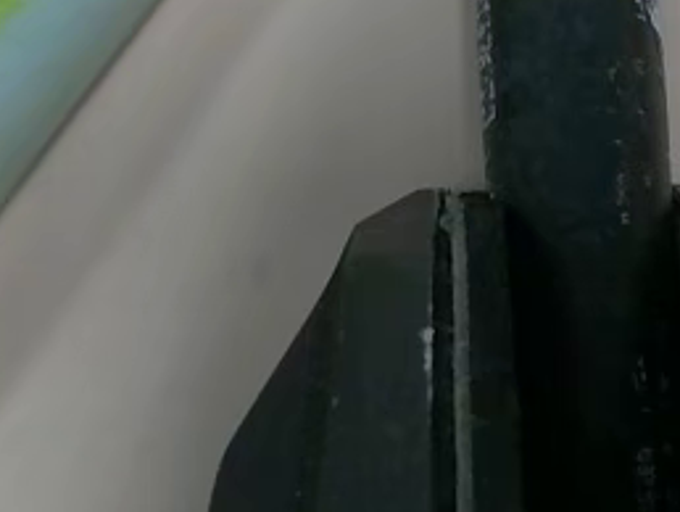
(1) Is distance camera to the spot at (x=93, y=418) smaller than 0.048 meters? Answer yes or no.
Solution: no
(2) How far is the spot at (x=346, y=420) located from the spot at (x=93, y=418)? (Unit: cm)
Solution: around 3.9 centimeters
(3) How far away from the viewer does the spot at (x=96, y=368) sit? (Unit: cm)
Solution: around 9.8 centimeters
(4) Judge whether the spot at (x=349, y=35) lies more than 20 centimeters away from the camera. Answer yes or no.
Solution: no
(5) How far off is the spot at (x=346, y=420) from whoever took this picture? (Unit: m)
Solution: around 0.064 meters
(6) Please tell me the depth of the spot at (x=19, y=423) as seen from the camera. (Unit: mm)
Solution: around 96 millimeters
